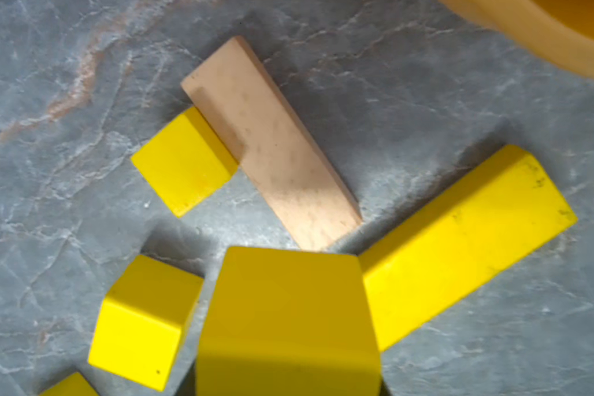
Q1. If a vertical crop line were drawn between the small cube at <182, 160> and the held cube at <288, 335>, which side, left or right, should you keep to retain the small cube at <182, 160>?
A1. Left.

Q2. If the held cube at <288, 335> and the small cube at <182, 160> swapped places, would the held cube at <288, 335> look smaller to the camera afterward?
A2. Yes.

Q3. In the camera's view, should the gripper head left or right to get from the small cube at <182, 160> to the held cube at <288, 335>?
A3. Right.

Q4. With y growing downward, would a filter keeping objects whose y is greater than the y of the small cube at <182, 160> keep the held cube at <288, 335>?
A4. Yes.

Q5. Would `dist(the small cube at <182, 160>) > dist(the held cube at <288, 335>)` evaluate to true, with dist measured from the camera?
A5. Yes.

